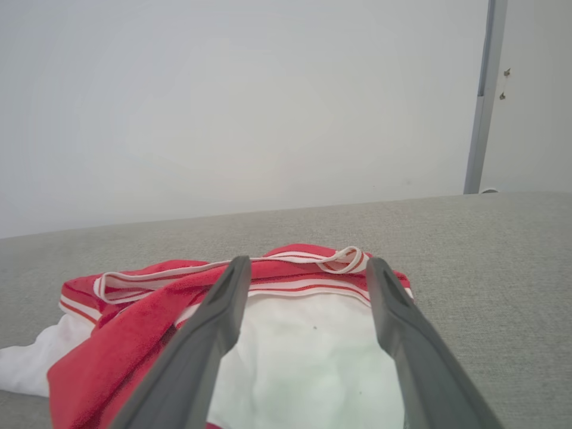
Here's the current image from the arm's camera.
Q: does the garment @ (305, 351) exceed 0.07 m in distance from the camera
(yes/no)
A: Yes.
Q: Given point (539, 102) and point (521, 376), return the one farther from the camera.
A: Point (539, 102).
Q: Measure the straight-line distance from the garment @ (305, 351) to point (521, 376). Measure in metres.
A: 0.124 m.
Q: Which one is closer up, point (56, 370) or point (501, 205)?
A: Point (56, 370).
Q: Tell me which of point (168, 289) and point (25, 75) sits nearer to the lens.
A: Point (168, 289).
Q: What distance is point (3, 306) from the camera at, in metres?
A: 0.318 m.
